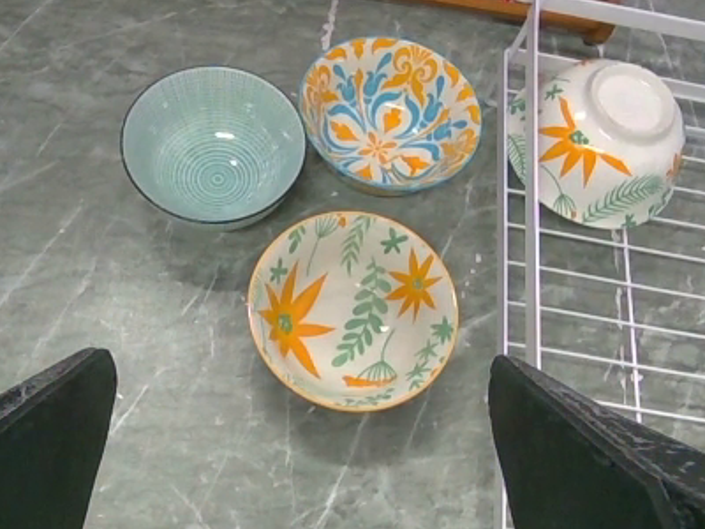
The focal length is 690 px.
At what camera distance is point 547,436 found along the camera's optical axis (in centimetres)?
11.4

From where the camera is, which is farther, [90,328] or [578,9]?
[578,9]

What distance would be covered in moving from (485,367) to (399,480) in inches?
3.66

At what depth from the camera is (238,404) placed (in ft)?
1.350

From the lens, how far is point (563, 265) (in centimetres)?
48.9

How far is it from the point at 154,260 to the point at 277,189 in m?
0.094

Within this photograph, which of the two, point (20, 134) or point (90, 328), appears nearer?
point (90, 328)

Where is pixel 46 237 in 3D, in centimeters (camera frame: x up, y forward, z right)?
(1.8, 43.4, -19.8)

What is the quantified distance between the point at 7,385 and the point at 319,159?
251 millimetres

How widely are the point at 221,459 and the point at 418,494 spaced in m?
0.118

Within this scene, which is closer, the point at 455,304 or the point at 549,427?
the point at 549,427

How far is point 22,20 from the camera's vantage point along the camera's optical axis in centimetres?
49.8

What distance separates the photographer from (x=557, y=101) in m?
0.436

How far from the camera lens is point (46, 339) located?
407 mm

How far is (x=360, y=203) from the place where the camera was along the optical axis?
0.483 meters

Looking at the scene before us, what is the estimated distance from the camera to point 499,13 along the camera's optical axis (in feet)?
1.804

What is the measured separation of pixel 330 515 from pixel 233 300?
14.4 centimetres

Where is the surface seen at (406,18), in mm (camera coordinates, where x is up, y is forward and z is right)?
(197, 560, 42)

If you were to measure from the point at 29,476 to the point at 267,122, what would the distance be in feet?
1.184

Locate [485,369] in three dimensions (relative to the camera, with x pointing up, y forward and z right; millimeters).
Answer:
(-67, 448, 85)

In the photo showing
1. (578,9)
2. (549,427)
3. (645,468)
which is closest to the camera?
(645,468)

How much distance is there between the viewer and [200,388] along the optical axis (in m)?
0.411

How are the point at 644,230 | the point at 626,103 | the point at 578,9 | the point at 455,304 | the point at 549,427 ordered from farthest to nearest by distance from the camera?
1. the point at 644,230
2. the point at 578,9
3. the point at 626,103
4. the point at 455,304
5. the point at 549,427
